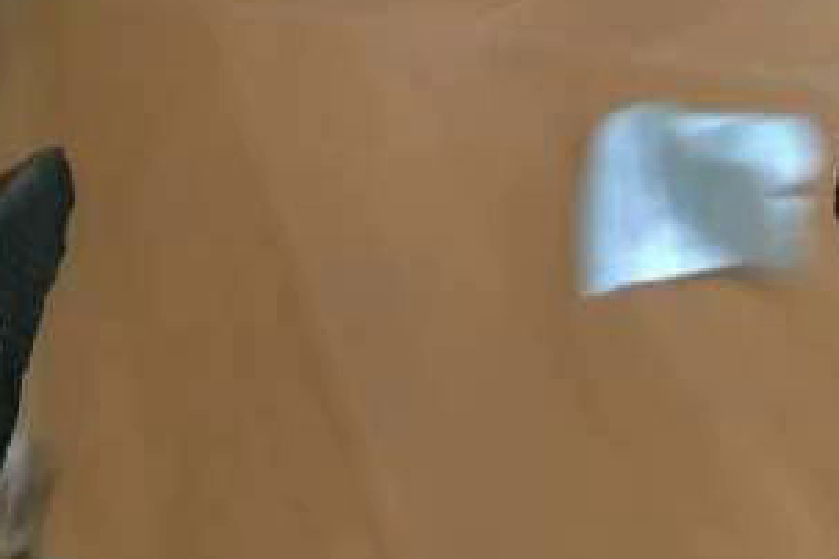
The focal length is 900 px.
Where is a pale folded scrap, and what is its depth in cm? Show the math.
Location: (696, 192)
Opposite edges: (577, 199), (812, 199)
Apparent span = 812 - 577 = 235 px
Real span ≈ 10.3 cm
Distance = focal length · real span / apparent span = 900 · 10.3 / 235 = 39.4 cm
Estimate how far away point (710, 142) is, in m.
0.425
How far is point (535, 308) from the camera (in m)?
0.400
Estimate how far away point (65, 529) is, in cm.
38.0
